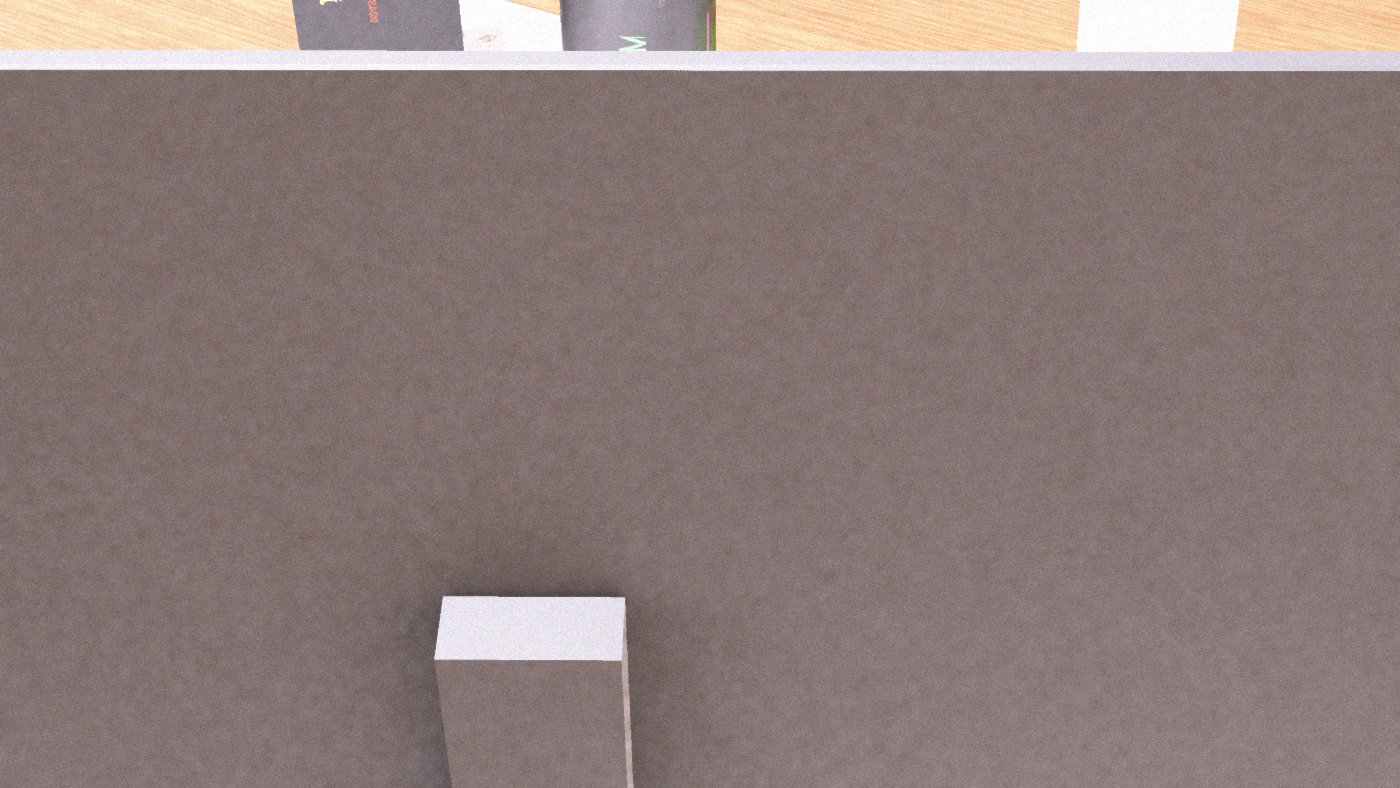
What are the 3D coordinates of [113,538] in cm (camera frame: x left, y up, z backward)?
(17.4, -4.3, -62.2)

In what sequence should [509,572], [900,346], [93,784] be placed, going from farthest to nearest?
[93,784] > [509,572] > [900,346]

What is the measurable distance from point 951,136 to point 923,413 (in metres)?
0.093

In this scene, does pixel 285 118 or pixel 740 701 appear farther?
pixel 740 701

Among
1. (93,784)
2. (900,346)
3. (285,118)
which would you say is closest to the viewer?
(285,118)

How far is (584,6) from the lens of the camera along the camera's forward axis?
1141 millimetres

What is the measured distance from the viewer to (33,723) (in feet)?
2.229

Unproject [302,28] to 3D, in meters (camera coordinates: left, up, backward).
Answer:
(0.232, 0.214, -1.226)

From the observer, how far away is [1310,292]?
554mm

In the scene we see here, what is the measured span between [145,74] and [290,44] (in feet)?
7.905

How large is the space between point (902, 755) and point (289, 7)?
2417 mm

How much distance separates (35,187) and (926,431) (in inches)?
9.74

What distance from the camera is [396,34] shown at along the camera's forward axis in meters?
1.238

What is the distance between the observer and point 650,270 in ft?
1.809

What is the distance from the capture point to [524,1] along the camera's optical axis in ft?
9.613

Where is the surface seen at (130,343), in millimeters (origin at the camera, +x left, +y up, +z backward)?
(155, 14, -571)

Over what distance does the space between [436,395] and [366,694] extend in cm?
13.2

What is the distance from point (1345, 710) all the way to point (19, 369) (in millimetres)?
417

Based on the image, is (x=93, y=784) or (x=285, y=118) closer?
(x=285, y=118)

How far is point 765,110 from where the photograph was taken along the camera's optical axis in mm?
517

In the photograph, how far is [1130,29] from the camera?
93.7 centimetres

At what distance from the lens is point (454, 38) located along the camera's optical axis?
1246 millimetres
